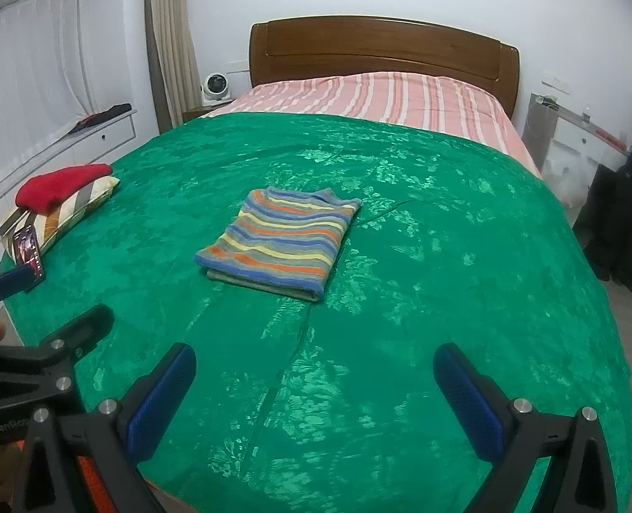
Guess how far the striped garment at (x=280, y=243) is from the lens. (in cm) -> The range from the camera to the striped garment at (x=280, y=243) is 42.1 centimeters.
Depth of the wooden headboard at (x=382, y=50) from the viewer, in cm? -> The range from the camera to the wooden headboard at (x=382, y=50) is 136.9 centimeters.
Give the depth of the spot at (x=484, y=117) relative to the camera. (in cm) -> The spot at (x=484, y=117) has a depth from the camera of 113.2 centimeters.
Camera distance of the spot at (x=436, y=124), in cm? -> In this image, the depth of the spot at (x=436, y=124) is roughly 111.0 centimeters.
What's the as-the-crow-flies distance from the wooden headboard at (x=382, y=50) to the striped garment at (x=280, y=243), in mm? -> The distance separating the wooden headboard at (x=382, y=50) and the striped garment at (x=280, y=243) is roughly 1651 millimeters.
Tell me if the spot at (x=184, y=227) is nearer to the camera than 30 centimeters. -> No.
